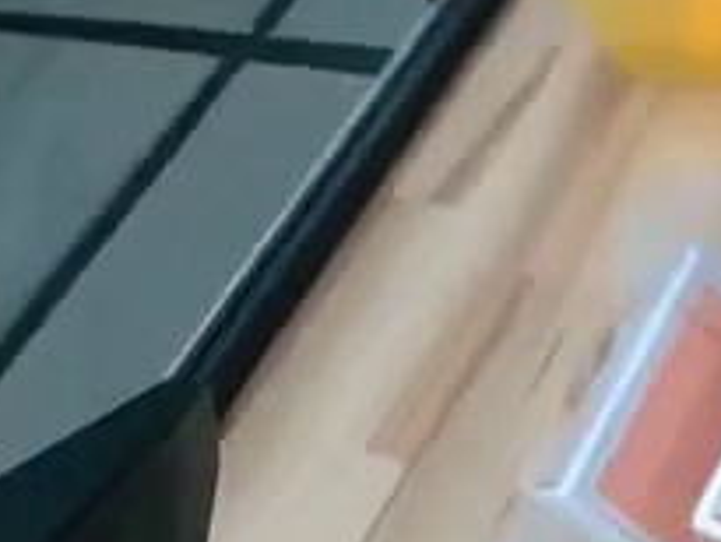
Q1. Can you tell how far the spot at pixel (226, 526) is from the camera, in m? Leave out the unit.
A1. 0.447

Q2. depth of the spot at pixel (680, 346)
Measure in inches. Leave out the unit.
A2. 12.9

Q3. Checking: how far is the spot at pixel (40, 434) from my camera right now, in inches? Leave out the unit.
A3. 74.7

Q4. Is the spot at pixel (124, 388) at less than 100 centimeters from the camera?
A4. No.

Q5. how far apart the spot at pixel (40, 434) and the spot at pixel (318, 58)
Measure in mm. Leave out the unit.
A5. 876

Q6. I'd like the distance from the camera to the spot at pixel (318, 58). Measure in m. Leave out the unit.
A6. 2.227

